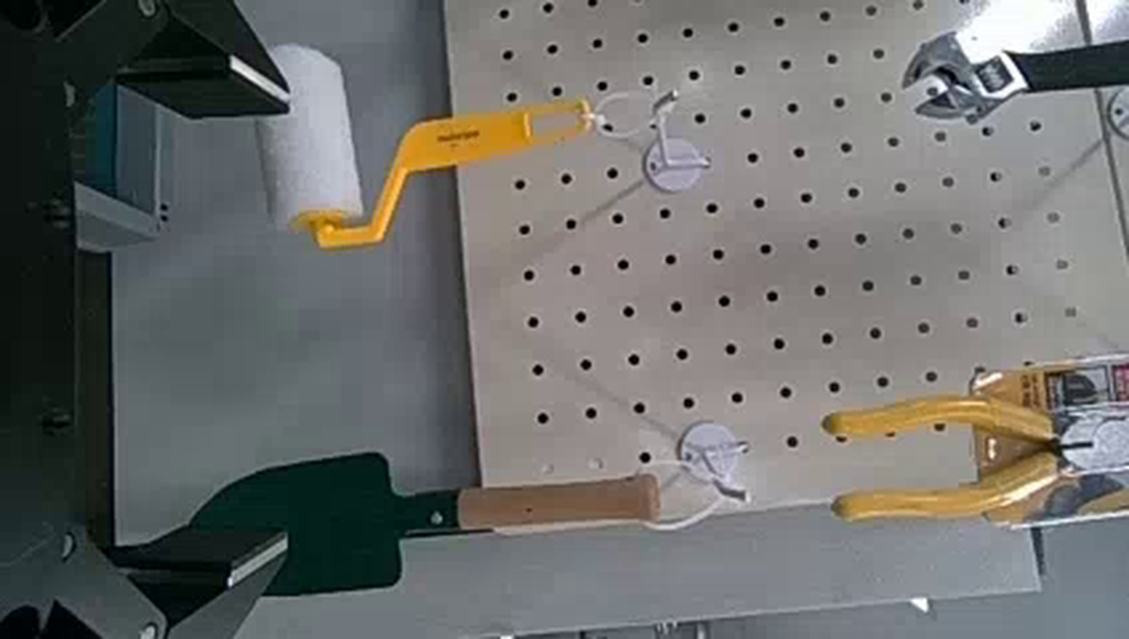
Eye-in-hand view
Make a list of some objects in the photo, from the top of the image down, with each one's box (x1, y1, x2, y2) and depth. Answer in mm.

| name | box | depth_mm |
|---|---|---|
| beige pegboard | [447, 0, 1129, 509] | 348 |
| yellow paint roller | [256, 45, 594, 248] | 261 |
| yellow-handled pliers | [823, 397, 1129, 522] | 249 |

